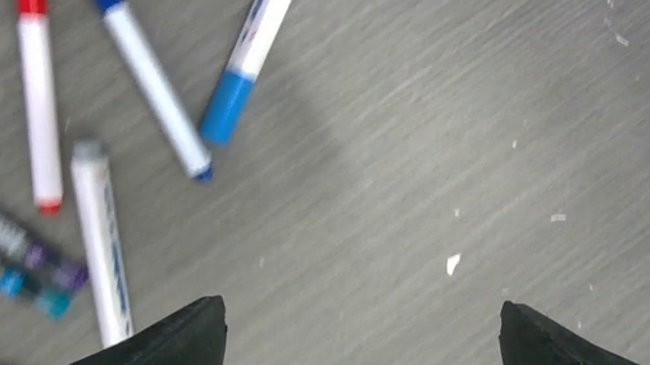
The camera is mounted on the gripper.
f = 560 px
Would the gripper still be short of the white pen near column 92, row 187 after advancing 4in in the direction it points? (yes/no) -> no
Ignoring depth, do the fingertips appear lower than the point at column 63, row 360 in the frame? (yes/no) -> No.
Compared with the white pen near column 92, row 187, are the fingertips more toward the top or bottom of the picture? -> The fingertips are nearer the bottom of the picture than the white pen near column 92, row 187.
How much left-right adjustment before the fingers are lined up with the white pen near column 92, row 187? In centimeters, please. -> That's 10.5cm to the left.
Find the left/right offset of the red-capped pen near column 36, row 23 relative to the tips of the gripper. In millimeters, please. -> Roughly 116mm to the left.
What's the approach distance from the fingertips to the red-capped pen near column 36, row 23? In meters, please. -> 0.103m.
